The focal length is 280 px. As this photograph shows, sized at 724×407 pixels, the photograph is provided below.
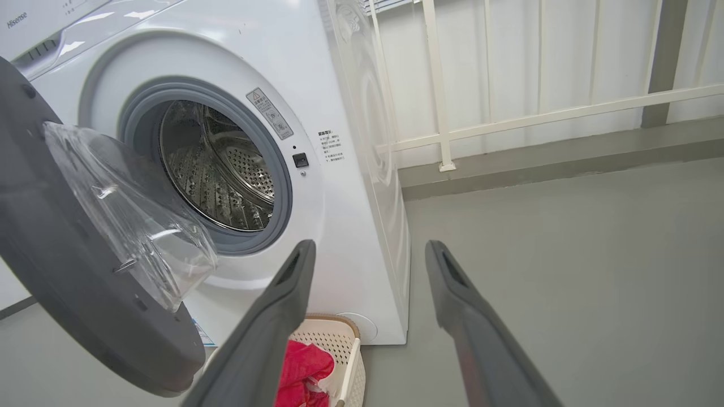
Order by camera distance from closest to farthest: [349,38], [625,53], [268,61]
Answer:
[268,61]
[349,38]
[625,53]

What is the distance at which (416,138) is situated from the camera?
113.7 cm

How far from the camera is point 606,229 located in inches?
27.55

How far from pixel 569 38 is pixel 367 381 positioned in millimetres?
1270

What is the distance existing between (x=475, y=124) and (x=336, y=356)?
101.5 cm

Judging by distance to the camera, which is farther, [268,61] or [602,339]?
[602,339]

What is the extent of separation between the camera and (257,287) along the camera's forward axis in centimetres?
56.6

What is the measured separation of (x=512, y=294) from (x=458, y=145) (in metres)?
0.768

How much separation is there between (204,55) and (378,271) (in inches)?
16.60

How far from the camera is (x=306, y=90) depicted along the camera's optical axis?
0.368 metres

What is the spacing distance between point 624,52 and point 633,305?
98.0 cm

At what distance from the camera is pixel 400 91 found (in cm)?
112.4

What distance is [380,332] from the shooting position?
0.558 m

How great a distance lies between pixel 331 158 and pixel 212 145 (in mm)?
469

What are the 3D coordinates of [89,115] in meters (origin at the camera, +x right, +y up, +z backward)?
(-0.458, 0.147, -0.457)

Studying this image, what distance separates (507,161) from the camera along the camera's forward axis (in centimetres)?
111.0

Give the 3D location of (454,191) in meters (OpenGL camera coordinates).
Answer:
(0.381, 0.036, -1.104)

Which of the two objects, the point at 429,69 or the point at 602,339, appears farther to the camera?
the point at 429,69

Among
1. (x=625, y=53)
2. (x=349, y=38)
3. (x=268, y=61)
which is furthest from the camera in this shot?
(x=625, y=53)

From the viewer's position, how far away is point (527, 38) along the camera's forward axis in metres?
0.984

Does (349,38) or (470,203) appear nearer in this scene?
(349,38)

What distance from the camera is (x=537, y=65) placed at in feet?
3.336

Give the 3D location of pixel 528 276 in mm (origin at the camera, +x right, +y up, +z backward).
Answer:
(397, -177, -643)
